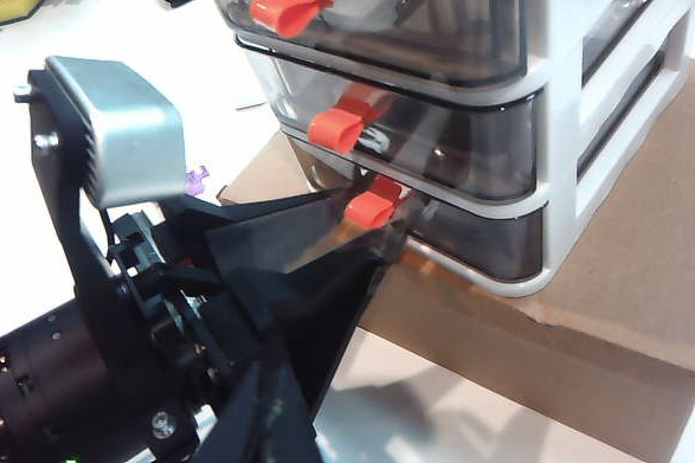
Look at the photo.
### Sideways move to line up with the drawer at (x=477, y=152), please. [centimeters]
5.6 to the right

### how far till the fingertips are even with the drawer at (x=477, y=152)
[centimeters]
8.7

